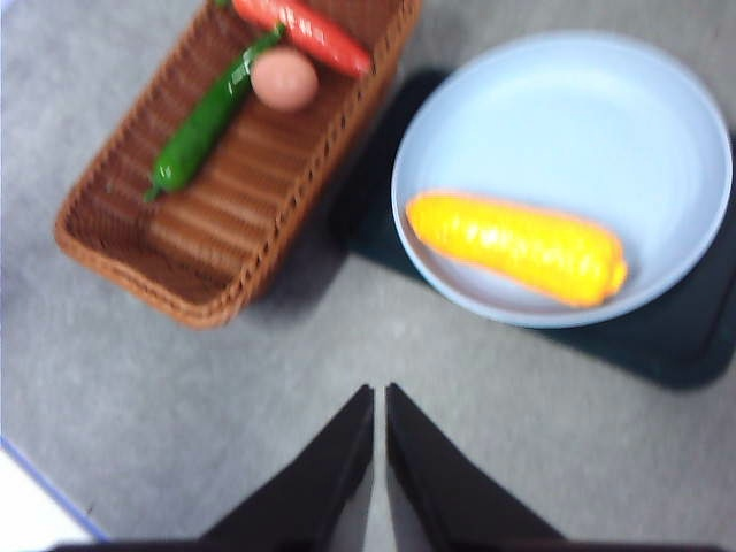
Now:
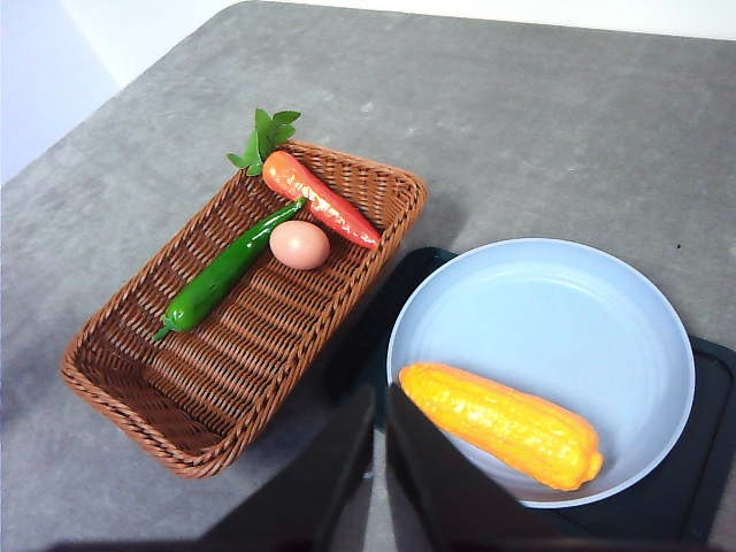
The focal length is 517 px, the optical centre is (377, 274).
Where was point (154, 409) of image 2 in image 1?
[158, 271]
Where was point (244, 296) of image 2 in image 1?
[233, 147]
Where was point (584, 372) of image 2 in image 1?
[608, 183]
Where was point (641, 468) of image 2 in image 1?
[669, 274]
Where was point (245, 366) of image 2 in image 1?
[242, 219]
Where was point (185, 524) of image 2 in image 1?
[208, 376]
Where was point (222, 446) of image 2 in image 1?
[228, 295]
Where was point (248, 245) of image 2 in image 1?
[229, 88]
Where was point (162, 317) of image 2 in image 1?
[150, 177]
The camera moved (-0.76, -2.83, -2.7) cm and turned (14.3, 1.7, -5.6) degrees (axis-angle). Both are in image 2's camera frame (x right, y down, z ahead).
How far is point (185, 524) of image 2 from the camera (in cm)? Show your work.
In image 1: (208, 376)
Lens distortion: small
Corrected for the turn = (208, 376) rotated by (-14.3, -1.7, 5.6) degrees = (159, 502)
Disparity in x = 159 − 185 = -26 px
Pixels from centre = 159 − 377 = -218 px
Depth = (focal length × move right − pixels from centre × move ahead) ÷ disparity = (517 × (-0.76) − (-218) × (-2.7)) ÷ (-26) = (-392.92 − 588.6) ÷ (-26) = -981.52 ÷ (-26) = 37.8 cm
